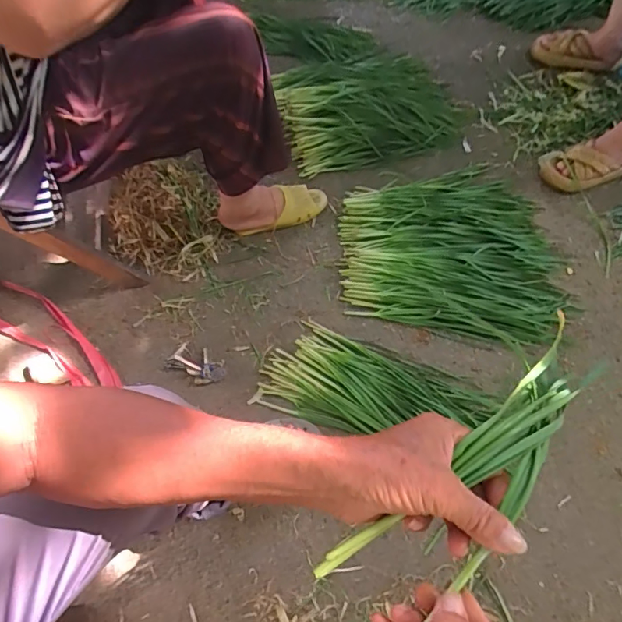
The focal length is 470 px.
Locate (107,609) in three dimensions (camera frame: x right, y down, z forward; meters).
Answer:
(-0.334, 0.490, 0.709)

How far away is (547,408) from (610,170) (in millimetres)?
1079

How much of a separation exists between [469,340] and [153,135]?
711mm

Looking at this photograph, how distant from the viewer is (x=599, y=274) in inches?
43.13

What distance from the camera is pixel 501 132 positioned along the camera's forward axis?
4.246ft

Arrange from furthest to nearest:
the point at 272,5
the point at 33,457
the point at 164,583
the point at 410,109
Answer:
the point at 272,5
the point at 410,109
the point at 164,583
the point at 33,457

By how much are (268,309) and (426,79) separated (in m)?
0.809

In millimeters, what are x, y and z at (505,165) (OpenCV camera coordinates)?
(489, -360, 1243)

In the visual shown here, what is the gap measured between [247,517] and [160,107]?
0.672 m

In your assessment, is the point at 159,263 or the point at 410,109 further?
the point at 410,109

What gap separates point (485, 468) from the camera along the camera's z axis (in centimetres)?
32.2

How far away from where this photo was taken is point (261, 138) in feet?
2.740

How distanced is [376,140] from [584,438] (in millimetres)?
821

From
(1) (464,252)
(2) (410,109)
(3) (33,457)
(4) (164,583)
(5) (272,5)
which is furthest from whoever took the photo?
(5) (272,5)

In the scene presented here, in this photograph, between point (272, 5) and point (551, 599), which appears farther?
point (272, 5)

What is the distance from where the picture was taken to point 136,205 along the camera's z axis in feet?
3.409

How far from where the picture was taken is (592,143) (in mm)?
1198

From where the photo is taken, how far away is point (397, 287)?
1013 mm

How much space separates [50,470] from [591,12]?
1.892m

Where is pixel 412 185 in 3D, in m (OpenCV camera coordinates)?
(0.235, -0.287, 1.136)

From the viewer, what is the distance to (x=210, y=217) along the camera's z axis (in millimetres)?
1083

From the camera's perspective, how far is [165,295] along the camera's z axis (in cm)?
101.2
